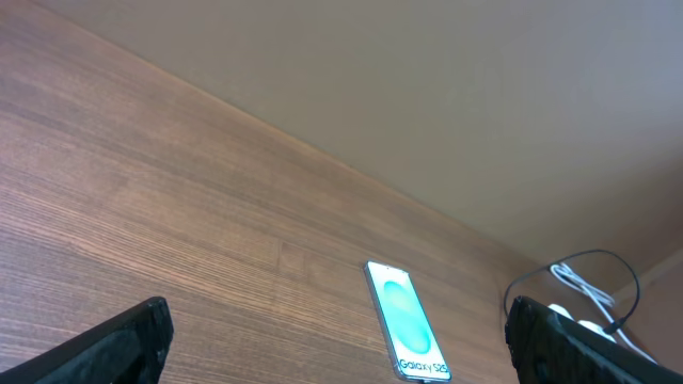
Aiming the end effector at the phone @ (418,362) requires, in the camera image, a move down.
Moving straight along its axis, the tool tip reaches the level of the phone @ (418,362) after 16 cm.
Horizontally, the phone @ (418,362) is offset from the gripper to the right.
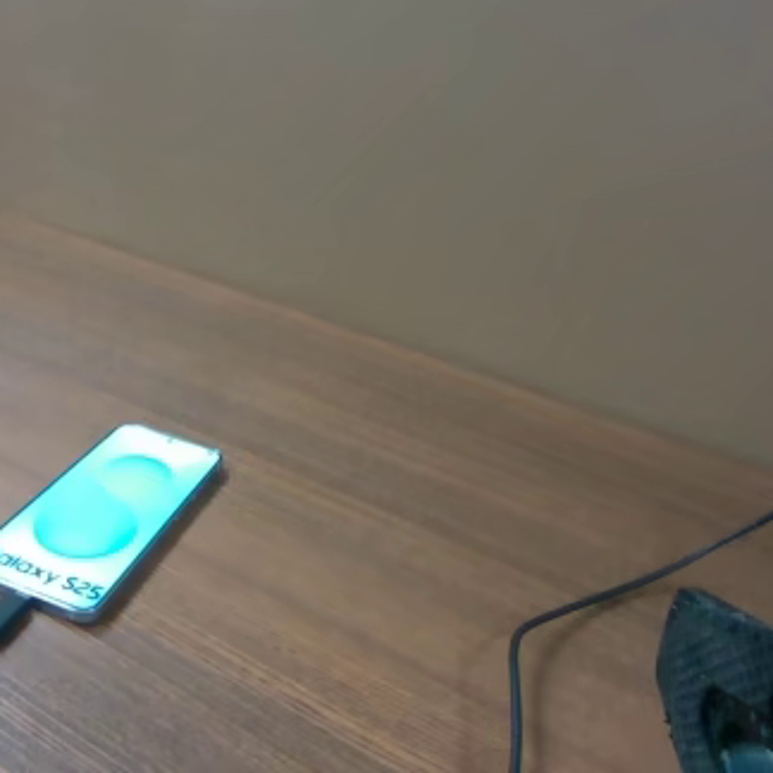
Moving straight along its axis, the tool tip reaches the level of the phone @ (60,557) after 22 cm.
Horizontally, the phone @ (60,557) is offset from the gripper to the left.
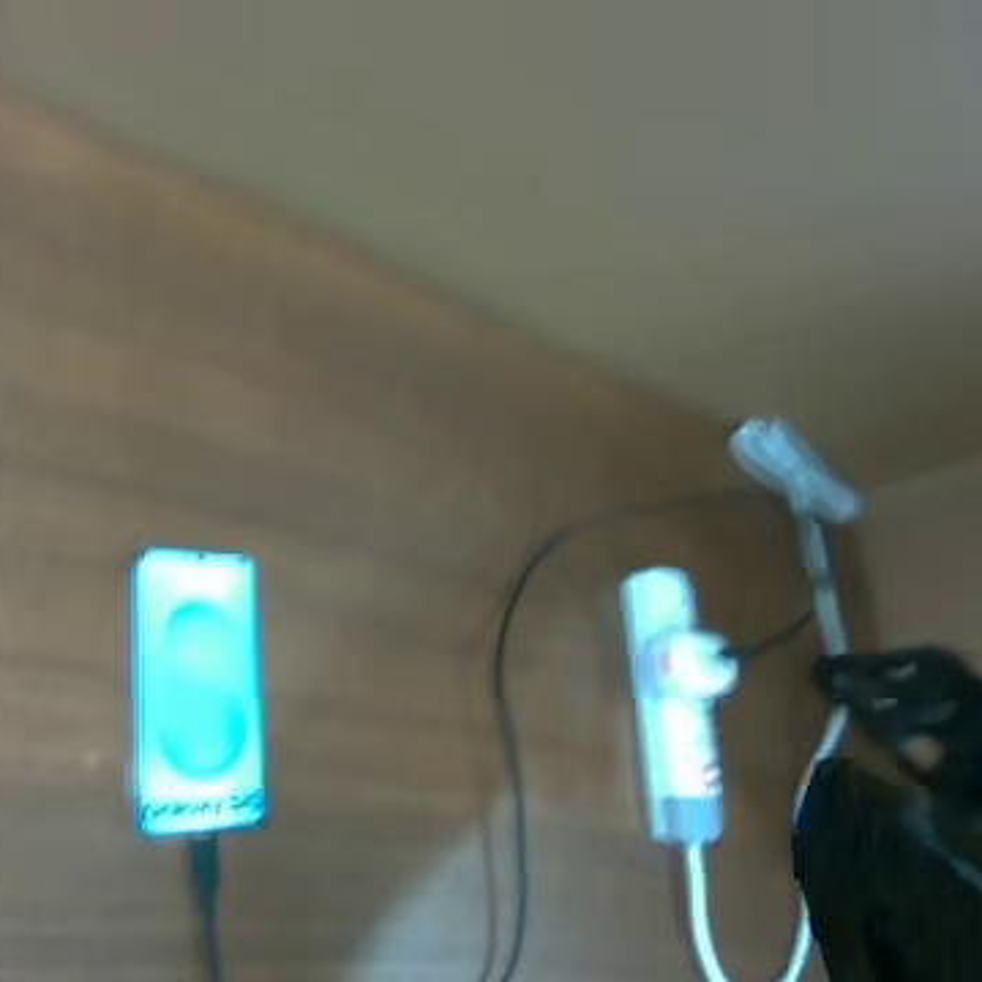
Moving straight along its axis, the tool tip reaches the level of the phone @ (195,587) after 34 cm.
Horizontally, the phone @ (195,587) is offset from the gripper to the left.
